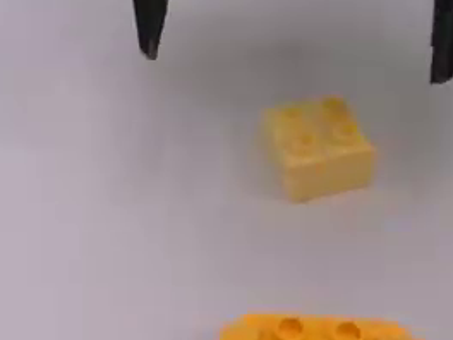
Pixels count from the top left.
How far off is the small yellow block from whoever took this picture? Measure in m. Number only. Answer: 0.251
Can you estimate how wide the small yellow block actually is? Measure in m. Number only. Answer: 0.035
